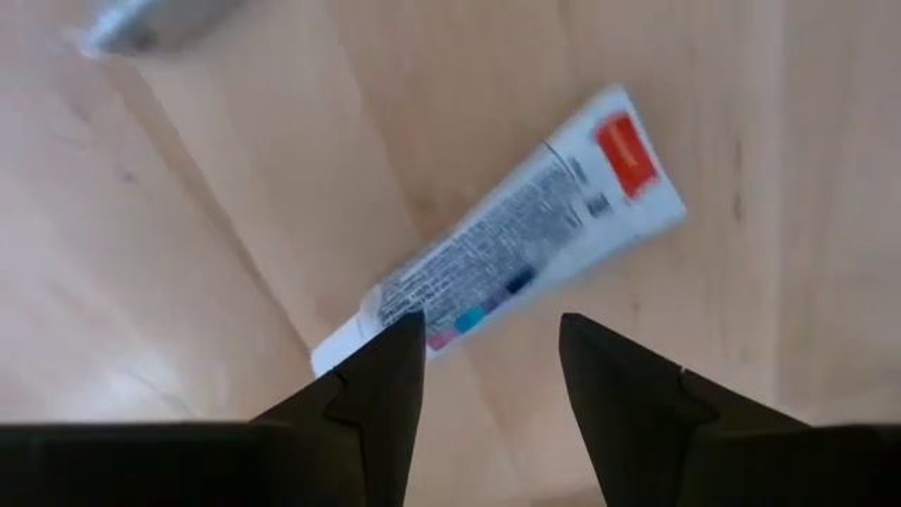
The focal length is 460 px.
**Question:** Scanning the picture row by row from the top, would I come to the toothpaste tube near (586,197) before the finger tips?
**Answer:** yes

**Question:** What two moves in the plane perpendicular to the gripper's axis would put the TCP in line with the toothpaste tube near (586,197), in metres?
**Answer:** 0.021 to the right, then 0.032 up

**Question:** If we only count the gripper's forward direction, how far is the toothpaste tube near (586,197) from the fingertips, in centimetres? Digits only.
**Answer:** 1.1

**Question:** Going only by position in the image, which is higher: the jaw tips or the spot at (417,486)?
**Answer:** the jaw tips

